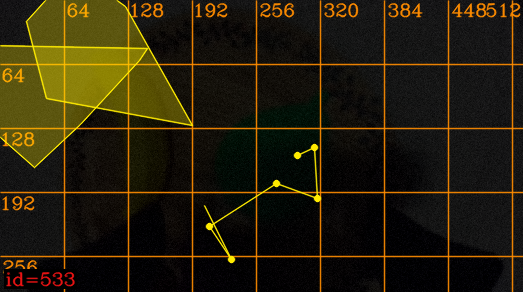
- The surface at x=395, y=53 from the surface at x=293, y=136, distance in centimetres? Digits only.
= 11.7
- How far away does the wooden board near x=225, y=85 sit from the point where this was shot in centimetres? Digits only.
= 24.3
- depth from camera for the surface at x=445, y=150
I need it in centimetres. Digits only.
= 20.7
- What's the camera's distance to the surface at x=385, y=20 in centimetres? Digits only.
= 21.9
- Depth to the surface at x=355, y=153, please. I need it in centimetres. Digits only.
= 21.3
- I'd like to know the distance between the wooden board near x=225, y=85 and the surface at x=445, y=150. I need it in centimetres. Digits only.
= 18.8
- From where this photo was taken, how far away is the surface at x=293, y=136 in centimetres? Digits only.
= 18.4
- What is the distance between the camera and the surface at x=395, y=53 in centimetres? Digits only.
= 21.7
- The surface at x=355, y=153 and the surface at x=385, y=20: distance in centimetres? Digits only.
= 11.6
